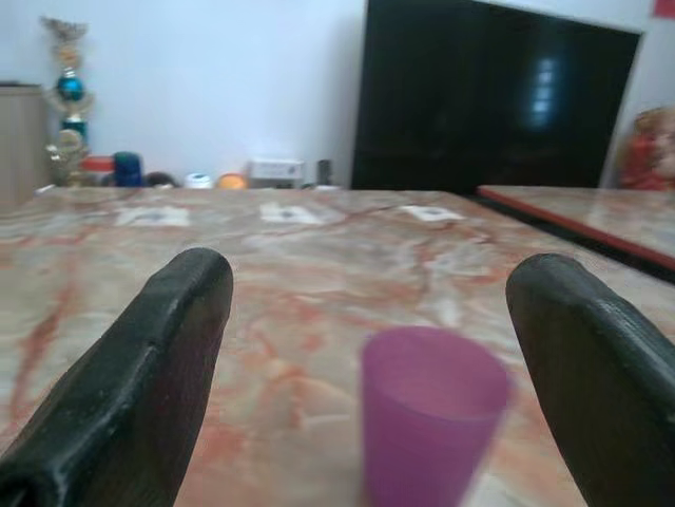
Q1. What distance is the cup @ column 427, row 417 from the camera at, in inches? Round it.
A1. 7 inches.

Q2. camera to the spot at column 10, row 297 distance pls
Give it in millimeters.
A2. 392 millimeters.

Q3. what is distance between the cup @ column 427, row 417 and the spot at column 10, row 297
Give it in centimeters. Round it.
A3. 41 centimeters.

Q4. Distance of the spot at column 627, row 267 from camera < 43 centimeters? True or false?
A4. False.

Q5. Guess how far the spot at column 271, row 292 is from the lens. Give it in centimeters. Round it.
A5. 45 centimeters.

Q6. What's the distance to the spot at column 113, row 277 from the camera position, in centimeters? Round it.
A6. 45 centimeters.

